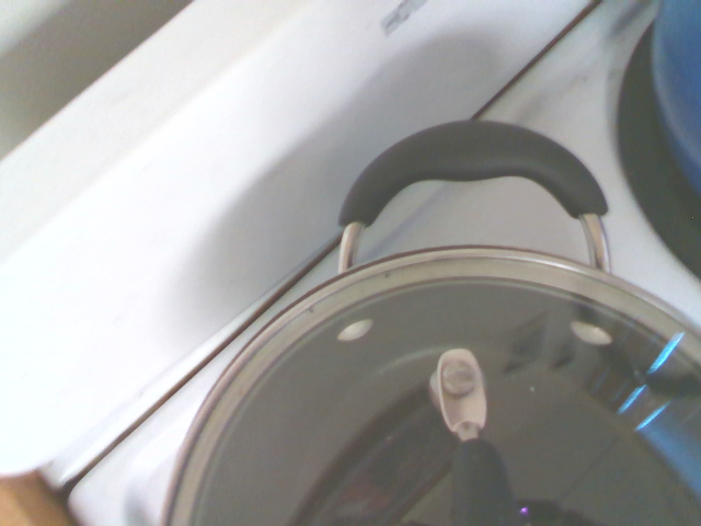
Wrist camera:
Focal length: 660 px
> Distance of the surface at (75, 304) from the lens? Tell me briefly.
The estimated depth of the surface at (75, 304) from the camera is 24.5 cm.
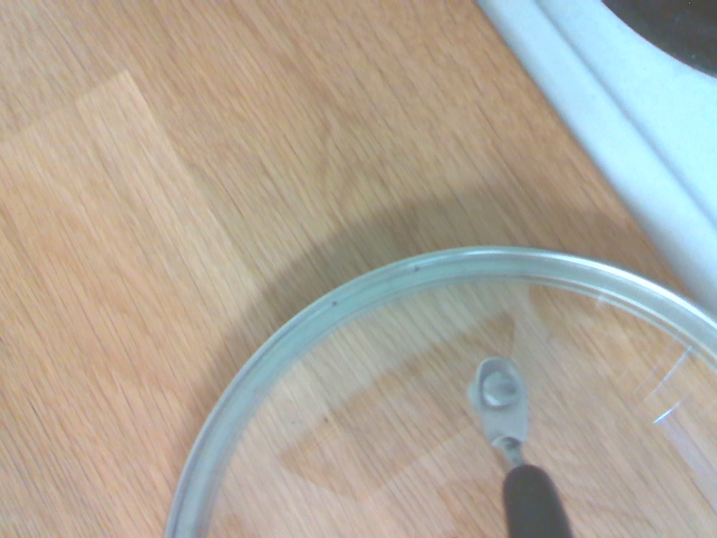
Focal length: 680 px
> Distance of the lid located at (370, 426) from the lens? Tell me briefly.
The estimated depth of the lid located at (370, 426) from the camera is 19.2 cm.
